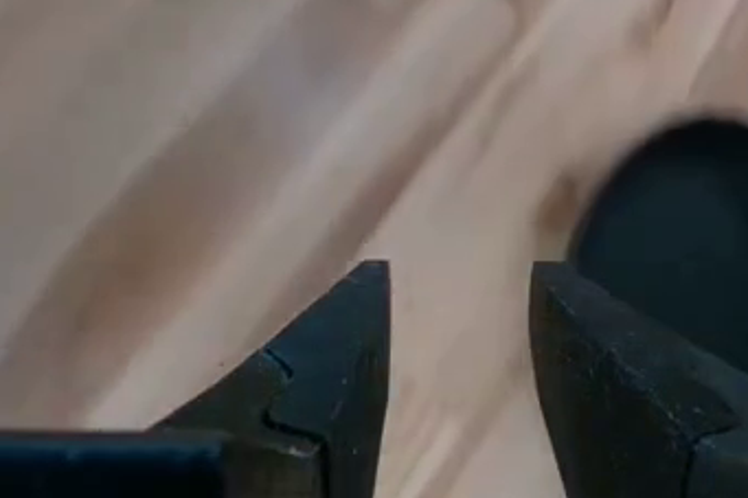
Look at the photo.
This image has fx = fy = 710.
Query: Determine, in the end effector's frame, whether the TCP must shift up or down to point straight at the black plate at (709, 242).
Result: down
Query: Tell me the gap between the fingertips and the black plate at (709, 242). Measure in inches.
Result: 12.1 in
